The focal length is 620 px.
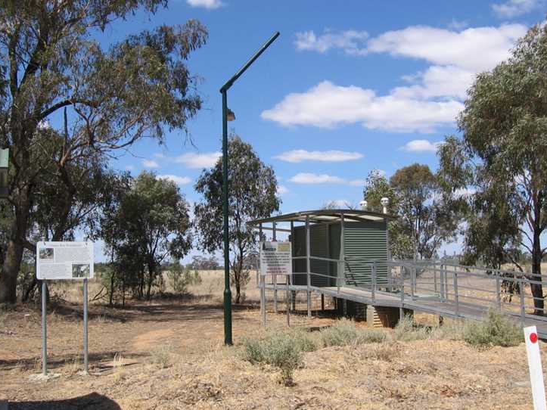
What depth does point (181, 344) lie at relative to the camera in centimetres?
1494

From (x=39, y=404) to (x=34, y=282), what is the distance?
59.1ft

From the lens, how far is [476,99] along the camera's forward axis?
19.5 m

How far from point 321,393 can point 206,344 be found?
24.5 feet

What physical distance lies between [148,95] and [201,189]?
381 inches

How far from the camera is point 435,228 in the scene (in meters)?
42.5

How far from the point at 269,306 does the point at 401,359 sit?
63.5ft

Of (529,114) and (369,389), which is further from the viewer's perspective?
(529,114)

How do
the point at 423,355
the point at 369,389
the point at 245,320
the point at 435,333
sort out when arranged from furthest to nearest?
the point at 245,320 > the point at 435,333 > the point at 423,355 > the point at 369,389

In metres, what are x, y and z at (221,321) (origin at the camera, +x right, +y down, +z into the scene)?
(-1.77, 3.96, 21.06)

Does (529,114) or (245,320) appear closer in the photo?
(529,114)

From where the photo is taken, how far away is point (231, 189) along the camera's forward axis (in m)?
29.1

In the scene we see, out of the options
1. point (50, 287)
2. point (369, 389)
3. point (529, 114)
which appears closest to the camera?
point (369, 389)

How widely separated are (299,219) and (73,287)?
28.0 metres

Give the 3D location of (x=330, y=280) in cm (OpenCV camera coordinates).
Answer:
(196, 260, 2141)

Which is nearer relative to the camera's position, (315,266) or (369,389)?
(369,389)

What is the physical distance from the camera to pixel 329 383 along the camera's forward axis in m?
7.63

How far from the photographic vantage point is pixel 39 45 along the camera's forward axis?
71.4ft

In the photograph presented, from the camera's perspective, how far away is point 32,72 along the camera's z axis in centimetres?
2191

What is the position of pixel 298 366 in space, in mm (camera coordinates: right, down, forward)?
(340, 2195, 8441)

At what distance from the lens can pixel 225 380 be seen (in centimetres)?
773

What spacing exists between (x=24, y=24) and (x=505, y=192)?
16609mm

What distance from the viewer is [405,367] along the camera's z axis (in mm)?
8403
